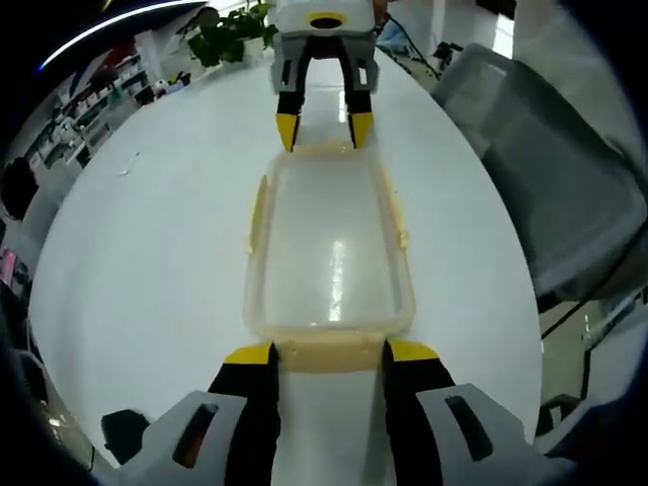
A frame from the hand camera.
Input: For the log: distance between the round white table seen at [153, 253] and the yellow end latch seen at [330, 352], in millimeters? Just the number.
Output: 191
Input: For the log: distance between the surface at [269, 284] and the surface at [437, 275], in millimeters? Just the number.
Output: 123
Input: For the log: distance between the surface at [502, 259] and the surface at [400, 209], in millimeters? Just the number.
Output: 111
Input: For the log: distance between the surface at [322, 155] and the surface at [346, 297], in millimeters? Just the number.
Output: 150
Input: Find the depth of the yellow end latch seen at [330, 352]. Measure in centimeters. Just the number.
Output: 10.9
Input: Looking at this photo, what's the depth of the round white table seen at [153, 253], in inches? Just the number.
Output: 6.3
